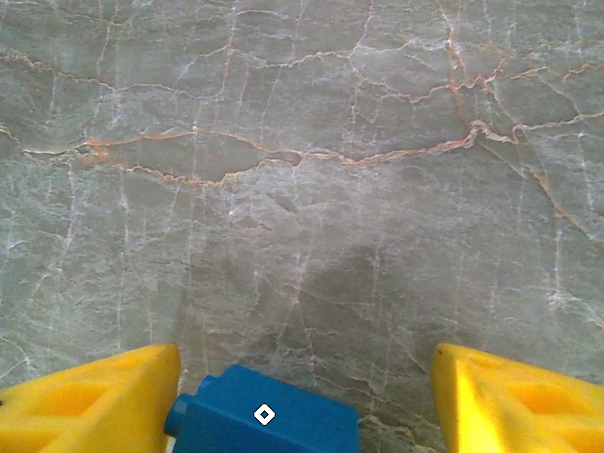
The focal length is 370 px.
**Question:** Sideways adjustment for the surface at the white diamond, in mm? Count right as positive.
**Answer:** -9

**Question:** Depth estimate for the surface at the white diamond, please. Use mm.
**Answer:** 80

